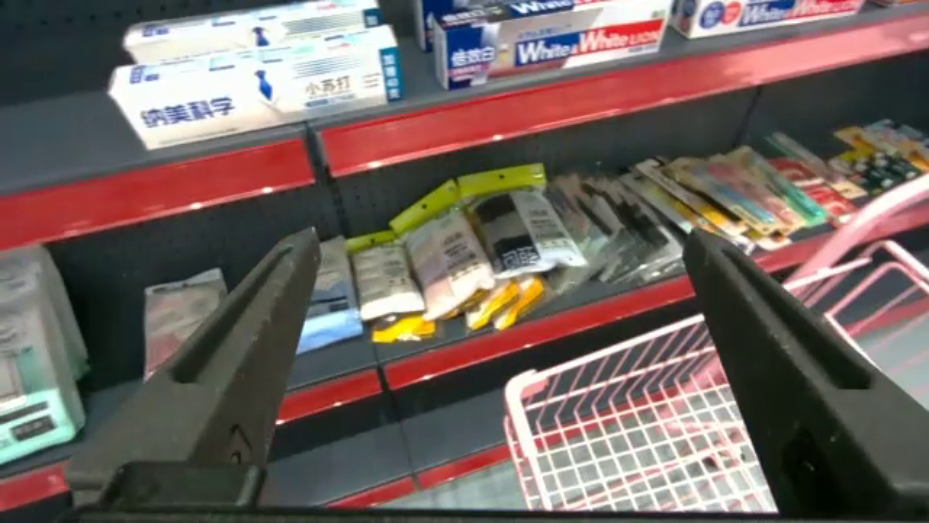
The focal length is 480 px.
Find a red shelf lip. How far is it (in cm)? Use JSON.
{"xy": [398, 138], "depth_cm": 41.5}
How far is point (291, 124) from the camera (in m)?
0.41
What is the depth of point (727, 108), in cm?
95.5
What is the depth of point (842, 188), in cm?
95.1
